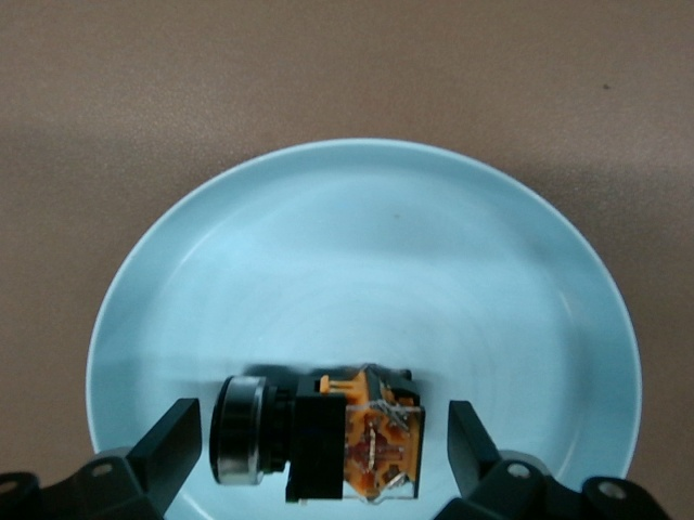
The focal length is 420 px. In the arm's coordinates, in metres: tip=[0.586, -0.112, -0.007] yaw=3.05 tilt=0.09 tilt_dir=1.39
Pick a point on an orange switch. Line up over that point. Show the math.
Orange switch: at (326, 442)
Spot straight below the gripper: (324, 423)
Error right in the image ≈ 0.004 m
Error up in the image ≈ 0.011 m (measured parallel to the ground, though from here the point appears below the landing spot)
Image right, in the arm's axes = (cos(yaw), sin(yaw)) = (cos(3.05), sin(3.05)) = (-0.996, 0.091)
Image up, in the arm's axes = (-sin(yaw), cos(yaw)) = (-0.091, -0.996)
Move = error right × image right + error up × image up = 0.004 × (-0.996, 0.091) + 0.011 × (-0.091, -0.996) = (-0.005, -0.011) m
Goal = tip + move = (0.586, -0.112) + (-0.005, -0.011) = (0.581, -0.123) m
Distance to move = √((-0.005)² + (-0.011)²) = 0.012 m
Lined up before the move (within 0.02 m)? 0.012 < 0.02, so yes
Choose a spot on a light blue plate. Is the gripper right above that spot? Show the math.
Light blue plate: at (369, 249)
Spot straight below the gripper: (324, 423)
Error right in the image ≈ 0.019 m
Error up in the image ≈ 0.070 m
Image right, in the arm's axes = (cos(yaw), sin(yaw)) = (cos(3.05), sin(3.05)) = (-0.996, 0.091)
Image up, in the arm's axes = (-sin(yaw), cos(yaw)) = (-0.091, -0.996)
Move = error right × image right + error up × image up = 0.019 × (-0.996, 0.091) + 0.070 × (-0.091, -0.996) = (-0.025, -0.068) m
Goal = tip + move = (0.586, -0.112) + (-0.025, -0.068) = (0.561, -0.180) m
Distance to move = √((-0.025)² + (-0.068)²) = 0.072 m
Lined up (within 0.02 m)? 0.072 ≥ 0.02, so no
